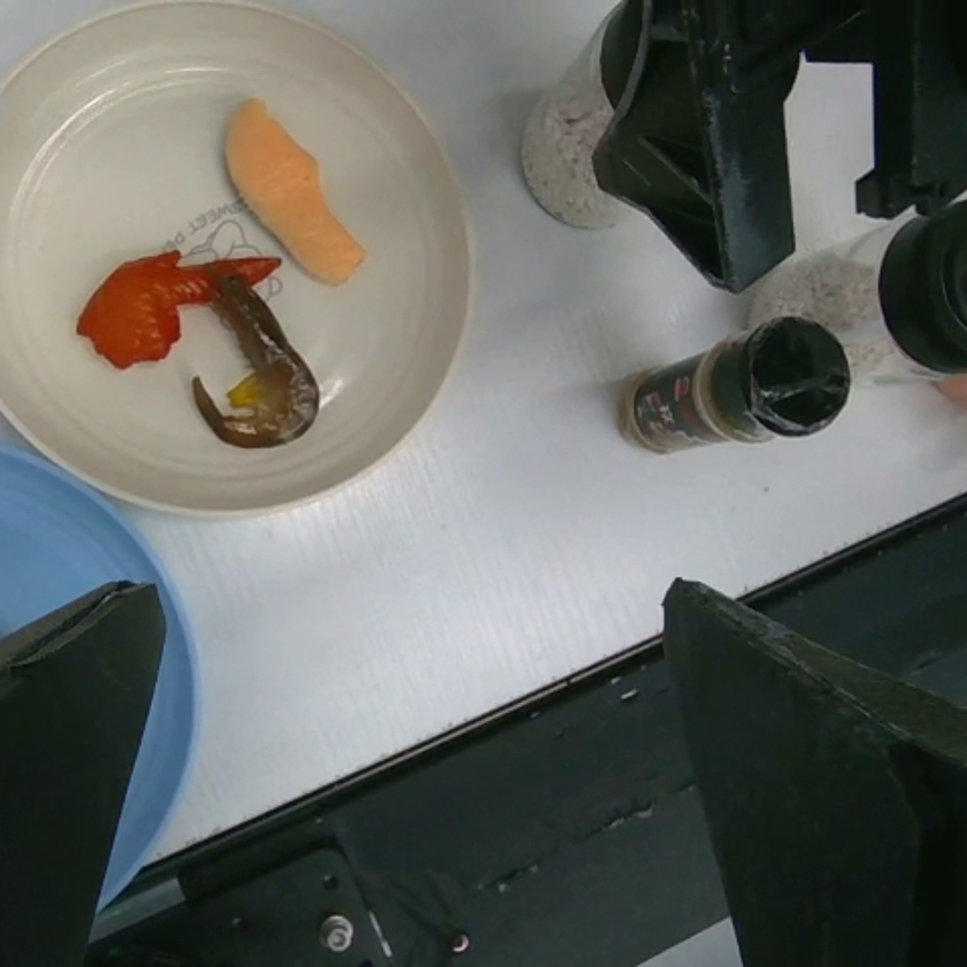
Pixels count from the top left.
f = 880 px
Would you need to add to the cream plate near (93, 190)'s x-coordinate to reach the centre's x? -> Yes.
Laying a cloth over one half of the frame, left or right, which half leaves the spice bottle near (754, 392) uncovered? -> Left.
